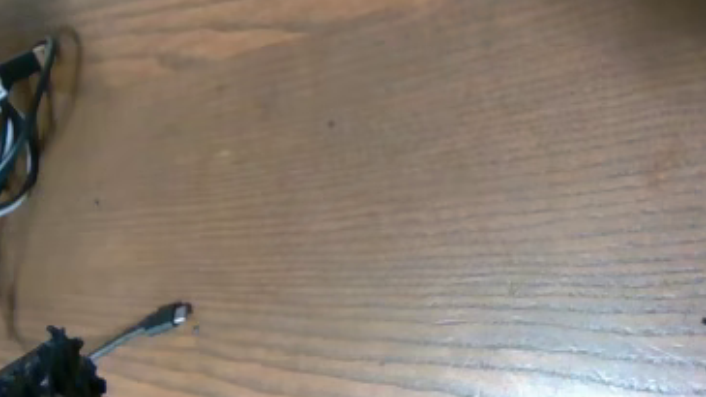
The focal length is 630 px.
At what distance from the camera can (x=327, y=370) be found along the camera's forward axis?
299 mm

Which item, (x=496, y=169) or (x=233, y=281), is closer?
(x=496, y=169)

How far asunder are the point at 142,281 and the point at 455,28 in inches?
8.90

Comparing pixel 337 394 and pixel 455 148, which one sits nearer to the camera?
pixel 455 148

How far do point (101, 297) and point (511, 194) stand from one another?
256mm

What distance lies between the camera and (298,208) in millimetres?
310

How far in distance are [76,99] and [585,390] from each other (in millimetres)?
341

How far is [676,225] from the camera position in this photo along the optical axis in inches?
8.74

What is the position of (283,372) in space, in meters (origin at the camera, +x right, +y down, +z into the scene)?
(-0.033, 0.083, 0.312)

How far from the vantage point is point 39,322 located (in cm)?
41.5

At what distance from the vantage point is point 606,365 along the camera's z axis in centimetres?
23.4

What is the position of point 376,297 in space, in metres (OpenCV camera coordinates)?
(0.011, 0.044, 0.286)

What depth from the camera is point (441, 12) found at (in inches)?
10.69

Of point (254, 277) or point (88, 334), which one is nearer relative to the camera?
point (254, 277)

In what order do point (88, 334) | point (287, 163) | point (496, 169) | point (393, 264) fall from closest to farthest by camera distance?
point (496, 169) → point (393, 264) → point (287, 163) → point (88, 334)

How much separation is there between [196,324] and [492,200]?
176mm

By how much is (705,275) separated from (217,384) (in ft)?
0.772

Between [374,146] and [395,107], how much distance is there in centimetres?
2.0

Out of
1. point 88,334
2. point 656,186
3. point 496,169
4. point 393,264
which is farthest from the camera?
point 88,334

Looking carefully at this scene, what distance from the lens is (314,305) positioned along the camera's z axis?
30.4 cm

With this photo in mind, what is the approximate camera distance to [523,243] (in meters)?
0.251

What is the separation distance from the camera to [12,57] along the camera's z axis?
0.446 m

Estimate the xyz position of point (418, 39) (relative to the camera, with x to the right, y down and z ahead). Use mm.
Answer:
(30, -72, 278)
